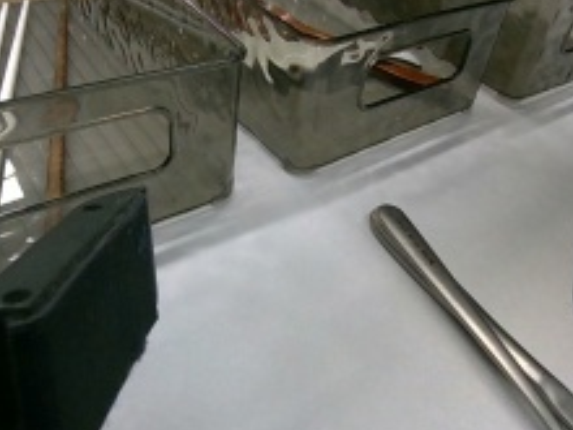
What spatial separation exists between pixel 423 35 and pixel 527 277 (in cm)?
12.9

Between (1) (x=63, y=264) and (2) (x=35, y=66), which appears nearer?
(1) (x=63, y=264)

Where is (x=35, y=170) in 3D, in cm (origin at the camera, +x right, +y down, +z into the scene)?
(-11.7, -2.1, 27.0)

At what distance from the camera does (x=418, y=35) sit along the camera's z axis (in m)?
0.28

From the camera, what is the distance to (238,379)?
0.21m

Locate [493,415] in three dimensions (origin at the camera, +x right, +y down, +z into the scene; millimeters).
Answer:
(75, 72, 204)

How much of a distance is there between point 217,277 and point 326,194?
0.249ft

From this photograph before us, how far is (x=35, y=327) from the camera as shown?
0.07 meters

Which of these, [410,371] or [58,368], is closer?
[58,368]

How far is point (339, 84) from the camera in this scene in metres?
0.26

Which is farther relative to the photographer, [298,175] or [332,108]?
[298,175]

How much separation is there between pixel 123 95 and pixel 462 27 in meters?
0.19

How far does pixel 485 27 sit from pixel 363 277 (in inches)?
6.57

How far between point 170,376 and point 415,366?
0.296ft

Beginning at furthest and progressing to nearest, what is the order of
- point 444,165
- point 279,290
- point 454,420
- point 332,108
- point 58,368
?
point 444,165
point 332,108
point 279,290
point 454,420
point 58,368

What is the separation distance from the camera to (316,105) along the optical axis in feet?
0.86

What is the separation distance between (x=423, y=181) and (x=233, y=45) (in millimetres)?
129

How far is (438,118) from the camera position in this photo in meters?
0.34

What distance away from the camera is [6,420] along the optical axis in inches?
2.76

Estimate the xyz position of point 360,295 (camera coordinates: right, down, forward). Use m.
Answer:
(0.032, 0.034, 0.239)

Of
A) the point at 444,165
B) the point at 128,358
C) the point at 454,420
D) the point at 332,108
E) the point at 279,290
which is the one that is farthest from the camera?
the point at 444,165

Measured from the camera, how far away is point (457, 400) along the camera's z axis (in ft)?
0.68

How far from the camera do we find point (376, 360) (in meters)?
0.22
